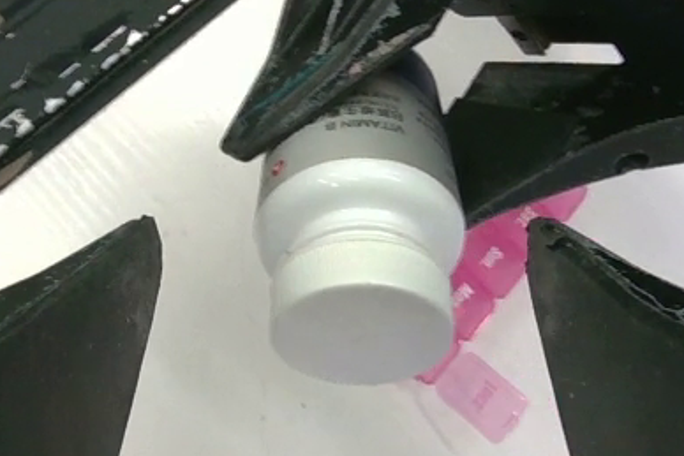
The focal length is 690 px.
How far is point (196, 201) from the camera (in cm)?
33.3
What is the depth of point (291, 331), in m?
0.143
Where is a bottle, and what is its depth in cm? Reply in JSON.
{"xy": [360, 215], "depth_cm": 14.5}
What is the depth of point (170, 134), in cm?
33.3
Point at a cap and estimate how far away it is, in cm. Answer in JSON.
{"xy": [360, 301], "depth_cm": 13.7}
